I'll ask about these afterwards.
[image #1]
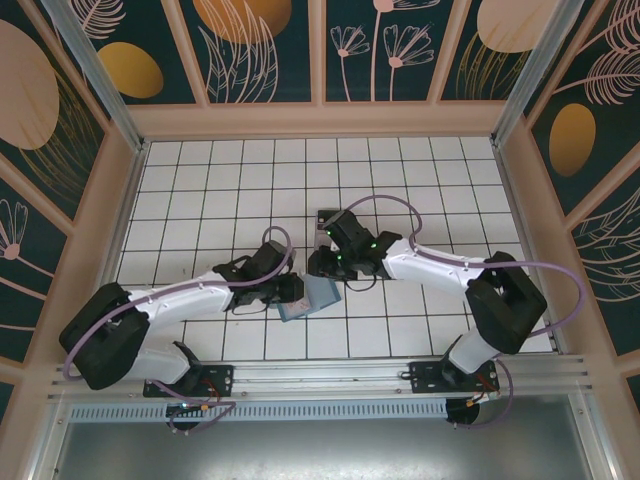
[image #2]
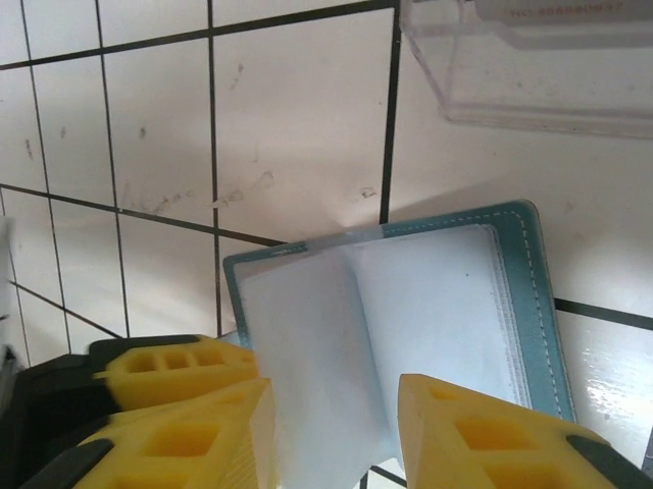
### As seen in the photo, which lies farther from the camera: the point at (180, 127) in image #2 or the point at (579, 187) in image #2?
The point at (180, 127) in image #2 is farther.

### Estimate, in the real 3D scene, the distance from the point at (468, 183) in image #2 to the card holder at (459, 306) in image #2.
Estimated: 43 millimetres.

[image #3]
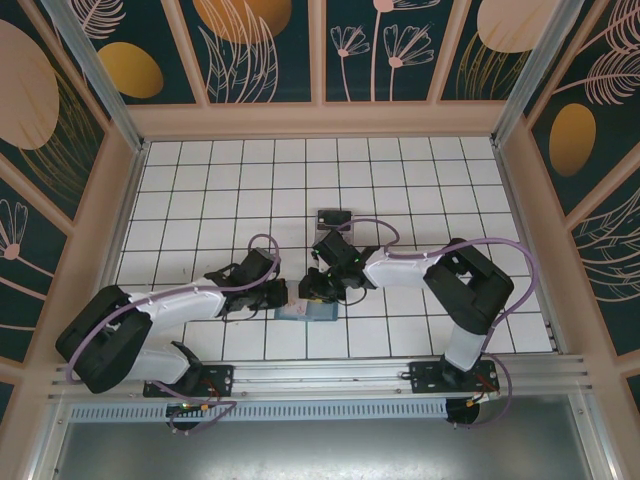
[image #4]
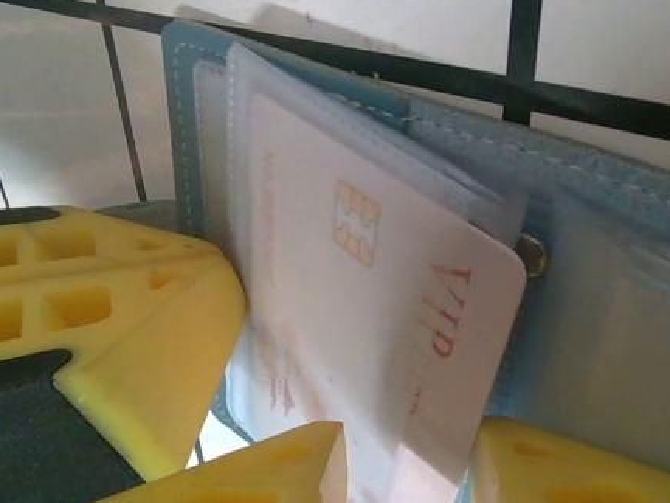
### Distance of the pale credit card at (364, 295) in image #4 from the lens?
Estimated at 97 millimetres.

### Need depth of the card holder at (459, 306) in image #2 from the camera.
The camera is 137 millimetres from the card holder at (459, 306) in image #2.

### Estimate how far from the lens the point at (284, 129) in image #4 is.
96 millimetres or so.

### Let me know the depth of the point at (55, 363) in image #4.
Roughly 94 millimetres.

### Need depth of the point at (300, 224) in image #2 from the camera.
Roughly 188 millimetres.

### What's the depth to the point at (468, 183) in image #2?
It's roughly 143 millimetres from the lens.

